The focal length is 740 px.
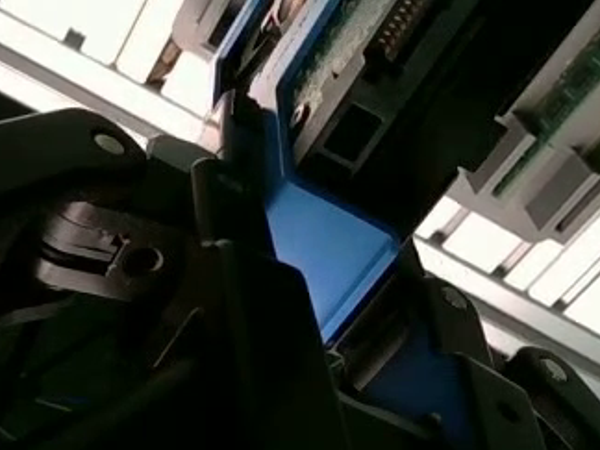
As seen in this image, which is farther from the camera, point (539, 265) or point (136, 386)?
point (539, 265)

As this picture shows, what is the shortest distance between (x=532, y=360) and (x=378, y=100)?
0.05 metres

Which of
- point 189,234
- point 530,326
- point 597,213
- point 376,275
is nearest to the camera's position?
point 189,234

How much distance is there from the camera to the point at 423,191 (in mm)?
129

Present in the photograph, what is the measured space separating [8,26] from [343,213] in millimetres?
245

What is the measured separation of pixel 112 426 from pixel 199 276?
0.03 meters

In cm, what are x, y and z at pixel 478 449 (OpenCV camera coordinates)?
(2.1, 2.7, 8.9)

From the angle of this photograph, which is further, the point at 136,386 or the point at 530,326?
the point at 530,326

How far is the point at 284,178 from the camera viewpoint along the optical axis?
126 millimetres

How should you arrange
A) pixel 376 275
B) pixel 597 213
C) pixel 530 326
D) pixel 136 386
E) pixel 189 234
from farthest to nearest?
pixel 530 326 → pixel 597 213 → pixel 376 275 → pixel 189 234 → pixel 136 386

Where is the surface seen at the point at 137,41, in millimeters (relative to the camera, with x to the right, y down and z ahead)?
(-72, -81, 319)

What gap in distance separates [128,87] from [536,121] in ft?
0.59

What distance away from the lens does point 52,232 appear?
103mm

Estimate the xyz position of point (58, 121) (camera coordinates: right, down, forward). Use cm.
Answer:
(-3.6, -1.6, 10.7)

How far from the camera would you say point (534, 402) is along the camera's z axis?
0.394 ft

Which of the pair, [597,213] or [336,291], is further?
[597,213]

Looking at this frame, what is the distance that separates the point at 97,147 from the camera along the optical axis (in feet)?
0.35

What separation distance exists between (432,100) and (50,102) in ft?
0.82

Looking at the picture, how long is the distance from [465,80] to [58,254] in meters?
0.07

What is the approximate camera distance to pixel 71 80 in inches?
12.91

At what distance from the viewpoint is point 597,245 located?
382 millimetres

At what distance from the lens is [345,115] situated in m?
0.12

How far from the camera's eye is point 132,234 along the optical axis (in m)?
0.11
